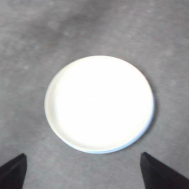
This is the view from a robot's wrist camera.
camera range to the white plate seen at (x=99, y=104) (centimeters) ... 42.4
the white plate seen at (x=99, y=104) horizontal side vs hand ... right
